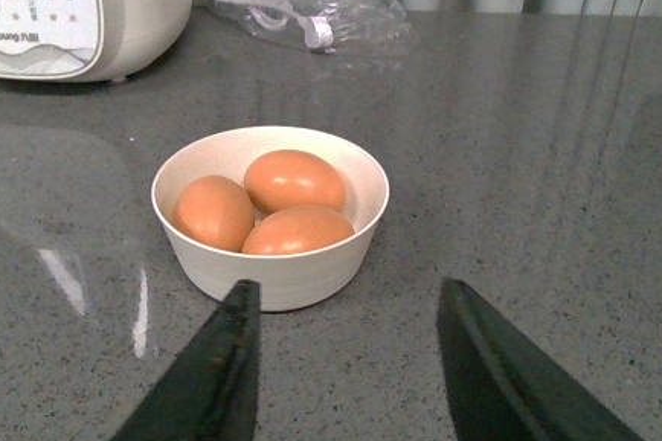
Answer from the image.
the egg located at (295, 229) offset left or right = Left: 0.5 cm.
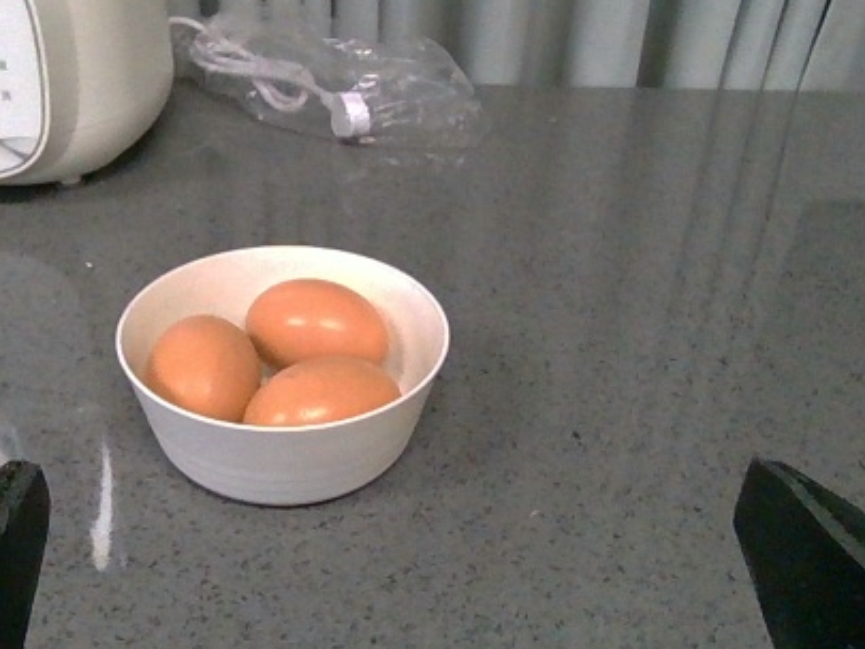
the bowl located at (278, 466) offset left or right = Left: 1.8 cm.
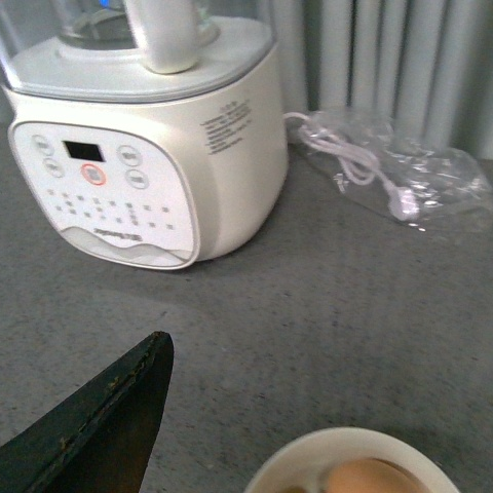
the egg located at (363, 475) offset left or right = Right: 2.6 cm.
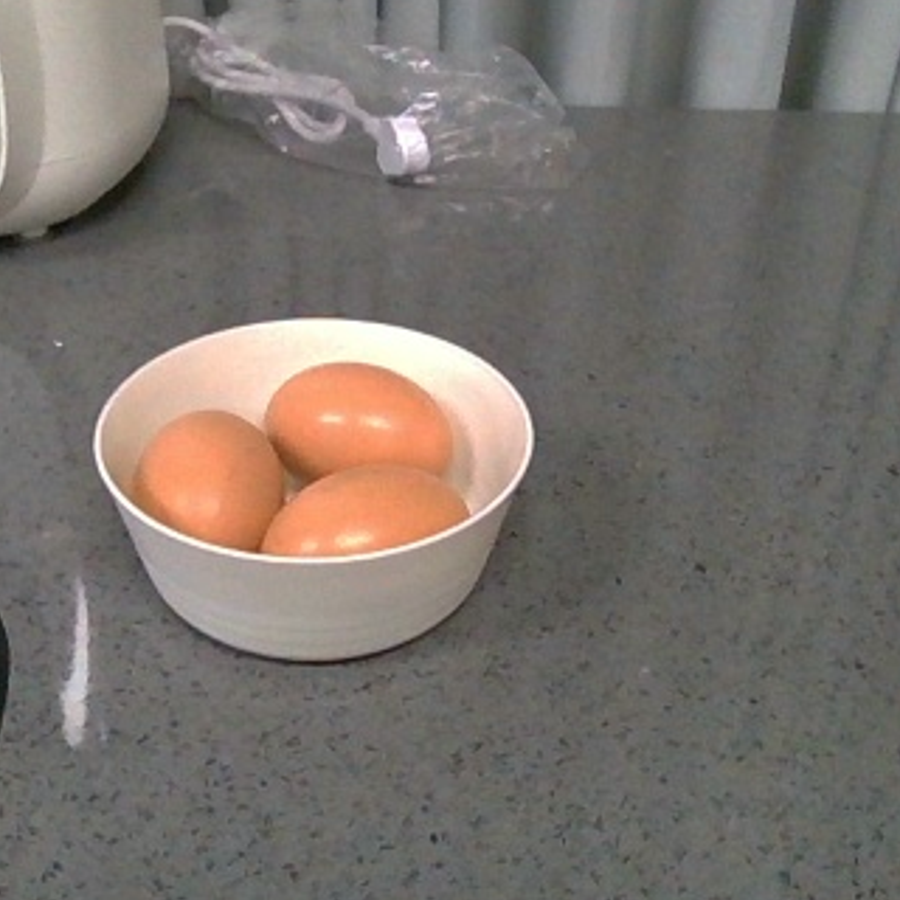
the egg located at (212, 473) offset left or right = Left: 4.5 cm.
